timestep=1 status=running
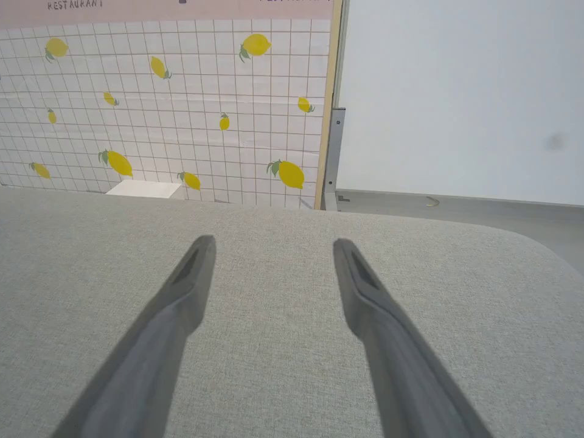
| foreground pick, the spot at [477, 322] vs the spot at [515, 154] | The spot at [477, 322]. |
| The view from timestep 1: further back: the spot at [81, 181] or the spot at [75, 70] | The spot at [81, 181]. |
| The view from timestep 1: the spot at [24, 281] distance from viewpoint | 11 inches. |
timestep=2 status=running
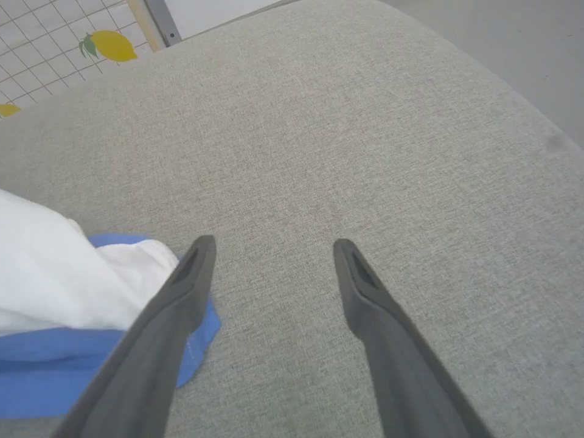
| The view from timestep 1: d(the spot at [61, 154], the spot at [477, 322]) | 49 inches. |
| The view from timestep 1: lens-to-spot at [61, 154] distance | 39 inches. |
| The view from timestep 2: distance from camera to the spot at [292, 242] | 7 inches. |
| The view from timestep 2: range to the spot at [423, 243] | 7 inches. |
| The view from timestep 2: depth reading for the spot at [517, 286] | 6 inches. |
